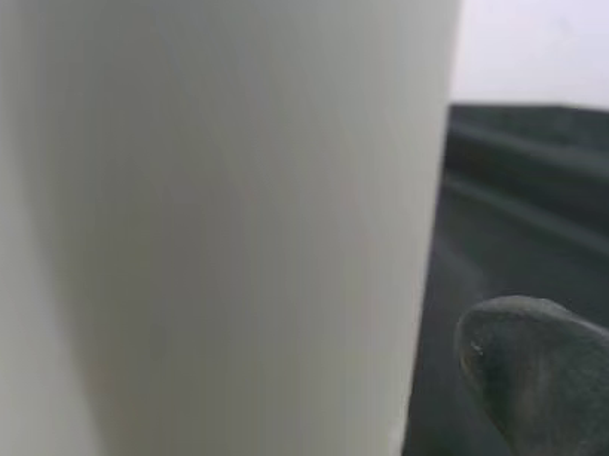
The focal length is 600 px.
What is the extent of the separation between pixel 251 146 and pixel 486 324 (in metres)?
0.044

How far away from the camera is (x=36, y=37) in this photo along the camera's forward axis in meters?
0.079

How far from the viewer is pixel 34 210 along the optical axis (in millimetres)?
62

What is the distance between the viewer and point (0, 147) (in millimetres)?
79

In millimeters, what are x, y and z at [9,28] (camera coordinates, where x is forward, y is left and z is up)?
(79, 40, 27)

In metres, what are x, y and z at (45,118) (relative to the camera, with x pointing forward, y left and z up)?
(0.078, 0.034, 0.015)

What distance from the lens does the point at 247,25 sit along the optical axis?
0.238ft

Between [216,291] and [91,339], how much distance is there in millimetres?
12

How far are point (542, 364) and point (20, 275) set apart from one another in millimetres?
63

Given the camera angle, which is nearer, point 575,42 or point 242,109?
point 242,109

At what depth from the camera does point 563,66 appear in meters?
0.537

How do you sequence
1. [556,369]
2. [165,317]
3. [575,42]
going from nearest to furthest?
[165,317] < [556,369] < [575,42]

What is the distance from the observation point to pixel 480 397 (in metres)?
0.091

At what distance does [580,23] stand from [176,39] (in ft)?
1.761

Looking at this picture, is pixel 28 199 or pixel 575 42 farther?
pixel 575 42

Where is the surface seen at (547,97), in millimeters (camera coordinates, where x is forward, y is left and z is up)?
(547, -207, 112)

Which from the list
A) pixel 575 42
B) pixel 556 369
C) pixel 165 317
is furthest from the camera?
pixel 575 42

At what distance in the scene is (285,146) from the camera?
7.8cm

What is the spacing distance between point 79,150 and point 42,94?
0.010m

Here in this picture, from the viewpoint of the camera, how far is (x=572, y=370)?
73mm

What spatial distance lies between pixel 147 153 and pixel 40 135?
0.096ft

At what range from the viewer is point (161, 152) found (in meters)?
0.057
